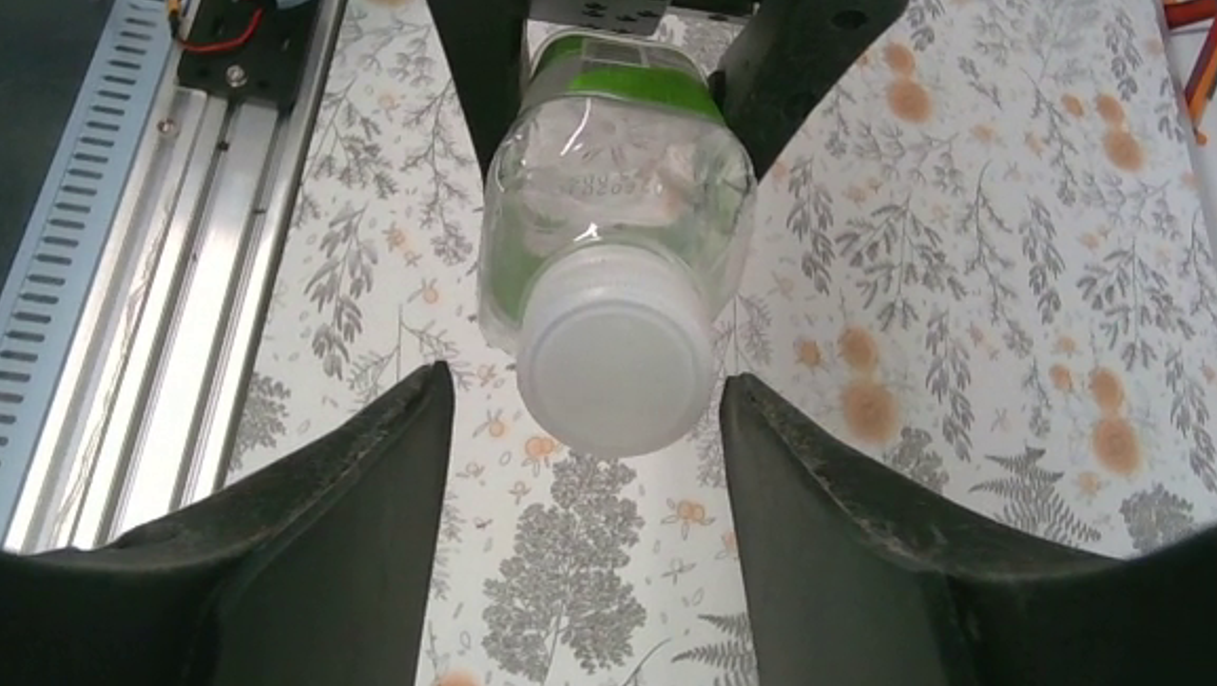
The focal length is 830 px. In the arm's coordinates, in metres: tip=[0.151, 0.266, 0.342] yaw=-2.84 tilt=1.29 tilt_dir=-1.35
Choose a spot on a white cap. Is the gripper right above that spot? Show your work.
White cap: at (616, 353)
Going straight down, the gripper lands at: (585, 390)
Error right in the image ≈ 0.000 m
Error up in the image ≈ 0.000 m
Image right, in the arm's axes = (cos(yaw), sin(yaw)) = (cos(-2.84), sin(-2.84)) = (-0.955, -0.297)
Image up, in the arm's axes = (-sin(yaw), cos(yaw)) = (0.297, -0.955)
Move = error right × image right + error up × image up = 0.000 × (-0.955, -0.297) + 0.000 × (0.297, -0.955) = (0.000, 0.000) m
Target = tip + move = (0.151, 0.266) + (0.000, 0.000) = (0.151, 0.266) m
Distance to move = √(0.000² + 0.000²) = 0.000 m
Lined up (within 0.02 m)? 0.000 < 0.02, so yes
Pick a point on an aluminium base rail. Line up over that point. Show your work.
Aluminium base rail: at (235, 203)
Going straight down, the gripper lands at: (585, 390)
Error right in the image ≈ -0.131 m
Error up in the image ≈ 0.196 m
Image right, in the arm's axes = (cos(yaw), sin(yaw)) = (cos(-2.84), sin(-2.84)) = (-0.955, -0.297)
Image up, in the arm's axes = (-sin(yaw), cos(yaw)) = (0.297, -0.955)
Move = error right × image right + error up × image up = -0.131 × (-0.955, -0.297) + 0.196 × (0.297, -0.955) = (0.183, -0.148) m
Target = tip + move = (0.151, 0.266) + (0.183, -0.148) = (0.334, 0.118) m
Distance to move = √(0.183² + (-0.148)²) = 0.235 m
Lined up before the move (within 0.02 m)? 0.235 ≥ 0.02, so no
